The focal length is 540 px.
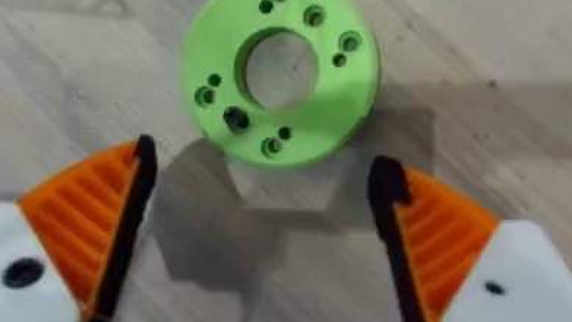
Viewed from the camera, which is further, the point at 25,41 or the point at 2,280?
the point at 25,41

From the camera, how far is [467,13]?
24.0 centimetres

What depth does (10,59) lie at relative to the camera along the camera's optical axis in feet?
0.88

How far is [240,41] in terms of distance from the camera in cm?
23.3

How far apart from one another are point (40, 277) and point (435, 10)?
0.632 feet

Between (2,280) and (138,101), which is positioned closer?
(2,280)

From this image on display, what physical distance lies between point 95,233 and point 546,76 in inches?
7.75

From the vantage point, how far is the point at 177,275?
27.1 centimetres

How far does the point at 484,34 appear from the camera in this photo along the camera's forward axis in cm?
24.0

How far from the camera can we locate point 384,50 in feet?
0.81

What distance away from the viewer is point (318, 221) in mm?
259

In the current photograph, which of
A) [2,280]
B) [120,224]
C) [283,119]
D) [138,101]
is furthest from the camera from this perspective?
[138,101]

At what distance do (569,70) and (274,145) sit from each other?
5.20 inches

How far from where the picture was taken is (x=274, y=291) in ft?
0.87

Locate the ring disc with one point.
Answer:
(281, 65)

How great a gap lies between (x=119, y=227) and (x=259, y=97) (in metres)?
0.10

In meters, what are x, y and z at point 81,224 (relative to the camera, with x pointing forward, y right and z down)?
(0.168, -0.065, 0.020)

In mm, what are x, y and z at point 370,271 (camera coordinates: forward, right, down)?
(258, 40, 52)
